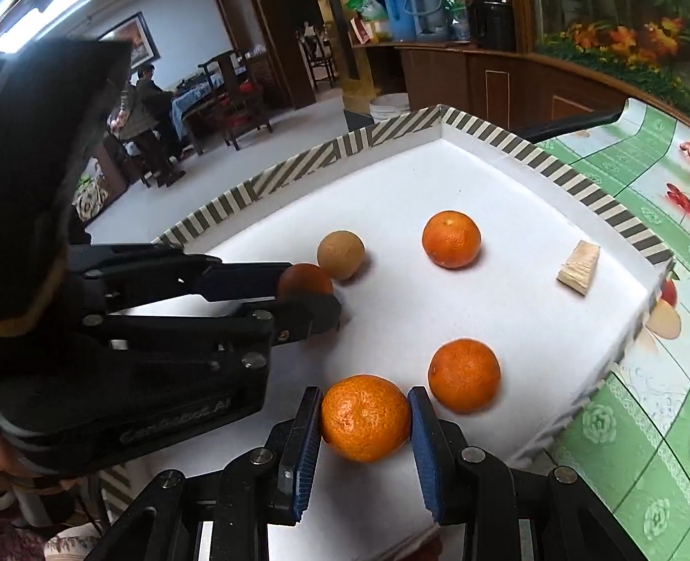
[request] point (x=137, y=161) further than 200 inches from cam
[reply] no
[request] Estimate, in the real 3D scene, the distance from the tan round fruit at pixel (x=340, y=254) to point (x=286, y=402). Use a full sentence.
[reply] The straight-line distance between the tan round fruit at pixel (x=340, y=254) and point (x=286, y=402) is 3.2 inches.
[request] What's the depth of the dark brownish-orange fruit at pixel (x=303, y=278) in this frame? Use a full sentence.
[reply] The camera sees the dark brownish-orange fruit at pixel (x=303, y=278) at a depth of 5.9 inches.
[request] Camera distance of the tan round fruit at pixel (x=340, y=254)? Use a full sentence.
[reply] The estimated depth of the tan round fruit at pixel (x=340, y=254) from the camera is 6.5 inches.
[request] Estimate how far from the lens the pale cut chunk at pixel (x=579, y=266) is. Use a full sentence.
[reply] From where the picture was taken, the pale cut chunk at pixel (x=579, y=266) is about 5.0 inches away.
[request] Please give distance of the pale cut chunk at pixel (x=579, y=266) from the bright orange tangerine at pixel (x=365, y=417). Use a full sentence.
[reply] A straight line from the pale cut chunk at pixel (x=579, y=266) to the bright orange tangerine at pixel (x=365, y=417) would be 5.1 inches long.
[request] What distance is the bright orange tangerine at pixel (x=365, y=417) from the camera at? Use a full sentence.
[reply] The distance from the camera to the bright orange tangerine at pixel (x=365, y=417) is 3.8 inches.
